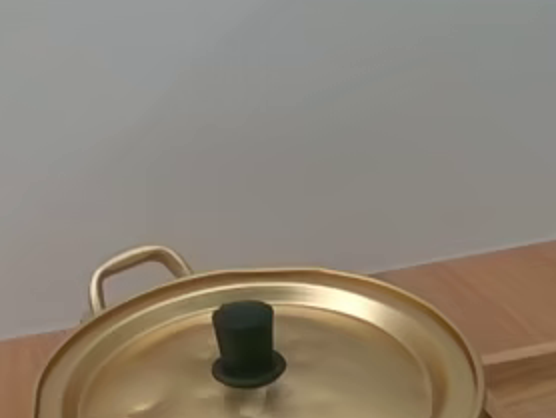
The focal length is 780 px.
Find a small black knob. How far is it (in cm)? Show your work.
Pixel: (247, 345)
Opposite edges: (249, 301), (249, 389)
Size in the image = 389 - 301 = 88 px
Real size ≈ 3.2 cm
Depth = focal length * real size / size in the image = 780 * 3.2 / 88 = 28.4 cm
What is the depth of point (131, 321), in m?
0.347
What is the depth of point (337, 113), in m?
0.470
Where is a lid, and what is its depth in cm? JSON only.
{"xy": [337, 369], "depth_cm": 29.1}
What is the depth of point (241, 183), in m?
0.480
